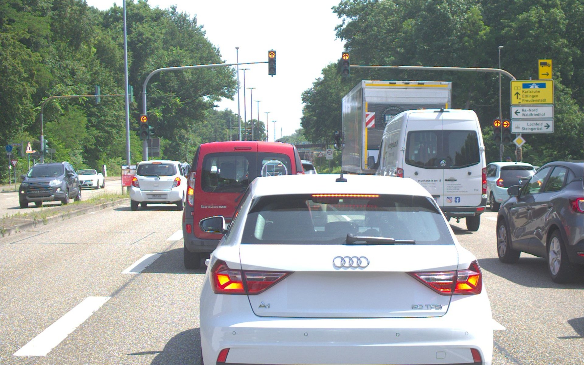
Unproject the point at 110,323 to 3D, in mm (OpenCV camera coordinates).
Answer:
(-1668, 1340, 9706)

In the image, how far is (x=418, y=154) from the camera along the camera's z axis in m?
22.6

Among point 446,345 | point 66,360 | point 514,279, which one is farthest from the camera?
point 514,279

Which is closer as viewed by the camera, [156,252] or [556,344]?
[556,344]

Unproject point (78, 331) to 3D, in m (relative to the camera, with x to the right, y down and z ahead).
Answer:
(-1.87, 1.34, 9.22)

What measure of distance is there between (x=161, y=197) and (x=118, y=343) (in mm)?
22952

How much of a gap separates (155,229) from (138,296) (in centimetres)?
1106

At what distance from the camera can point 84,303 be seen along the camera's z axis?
10959 mm

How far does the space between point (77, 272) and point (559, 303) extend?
21.0 feet

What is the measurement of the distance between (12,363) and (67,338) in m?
1.11

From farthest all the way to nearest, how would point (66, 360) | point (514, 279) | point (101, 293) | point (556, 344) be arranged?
1. point (514, 279)
2. point (101, 293)
3. point (556, 344)
4. point (66, 360)

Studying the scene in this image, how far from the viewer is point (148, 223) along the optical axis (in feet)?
80.5

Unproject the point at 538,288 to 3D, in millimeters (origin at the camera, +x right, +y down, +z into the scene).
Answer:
(3002, 1312, 12572)

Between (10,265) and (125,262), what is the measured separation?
1682 millimetres

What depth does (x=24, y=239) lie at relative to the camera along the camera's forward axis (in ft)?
64.8

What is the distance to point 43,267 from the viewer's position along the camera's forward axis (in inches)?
575

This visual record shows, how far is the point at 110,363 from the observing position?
7.86m

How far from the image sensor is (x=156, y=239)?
65.5 feet

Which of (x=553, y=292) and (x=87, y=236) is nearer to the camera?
(x=553, y=292)

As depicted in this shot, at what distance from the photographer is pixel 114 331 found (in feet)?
29.9

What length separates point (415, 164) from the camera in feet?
72.2

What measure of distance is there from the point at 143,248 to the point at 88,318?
7.72m

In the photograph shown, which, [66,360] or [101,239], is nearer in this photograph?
[66,360]
